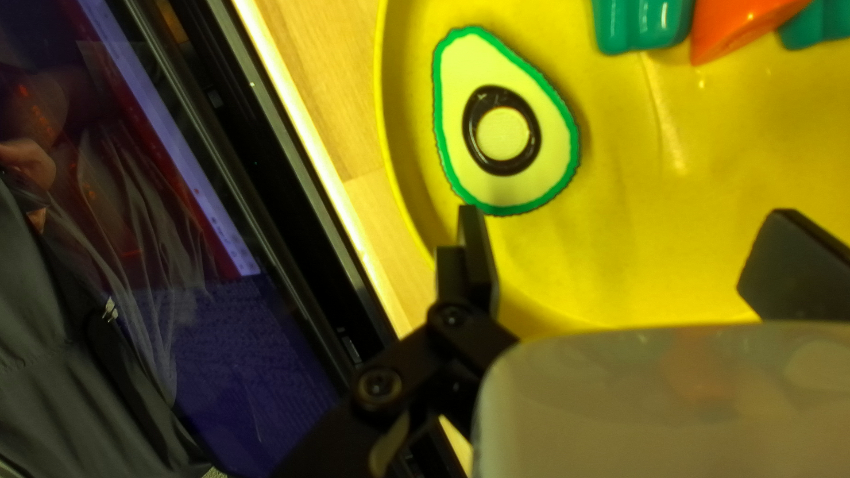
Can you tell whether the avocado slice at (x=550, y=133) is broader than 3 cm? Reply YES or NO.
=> YES
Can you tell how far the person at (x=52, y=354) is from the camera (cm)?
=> 47.5 cm.
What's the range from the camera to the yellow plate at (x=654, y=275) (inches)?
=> About 8.2 in from the camera.
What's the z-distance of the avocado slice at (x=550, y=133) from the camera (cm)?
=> About 16.5 cm from the camera.
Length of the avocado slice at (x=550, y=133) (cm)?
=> I'd say 6.5 cm.
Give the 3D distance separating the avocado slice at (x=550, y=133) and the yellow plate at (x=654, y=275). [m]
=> Somewhere around 0.090 m.
